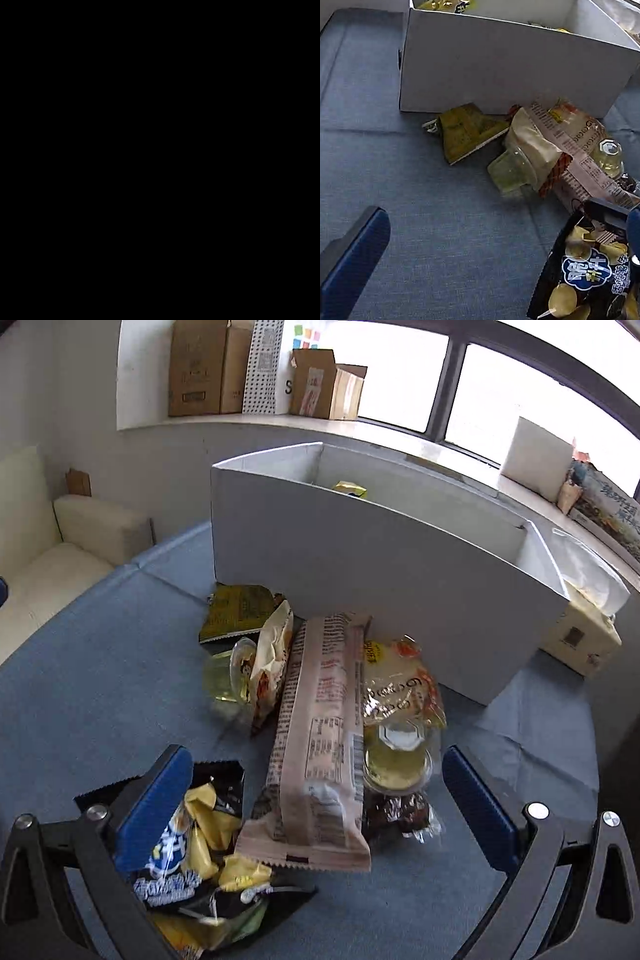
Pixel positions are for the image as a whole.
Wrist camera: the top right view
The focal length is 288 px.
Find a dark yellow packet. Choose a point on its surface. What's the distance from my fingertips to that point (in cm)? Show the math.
Where the fingertips would meet: at (510, 200), depth: about 13.1 cm
Dark yellow packet: at (465, 133), depth: about 27.3 cm
Ahead = object depth - fingertip depth = 27.3 - 13.1 = 14.2 cm
Right of the fingertips: about -4.4 cm
Down from the fingertips: about -2.7 cm
Straight-line distance = sqrt(ahead^2 + right^2 + down^2) = sqrt(14.2^2 + (-4.4)^2 + (-2.7)^2) = 15.1 cm
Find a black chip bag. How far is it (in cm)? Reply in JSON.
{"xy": [591, 273], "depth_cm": 19.7}
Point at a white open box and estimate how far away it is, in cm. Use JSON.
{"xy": [516, 63], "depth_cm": 29.5}
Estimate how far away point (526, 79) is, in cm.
31.6
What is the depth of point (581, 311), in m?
0.18
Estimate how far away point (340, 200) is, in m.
0.20
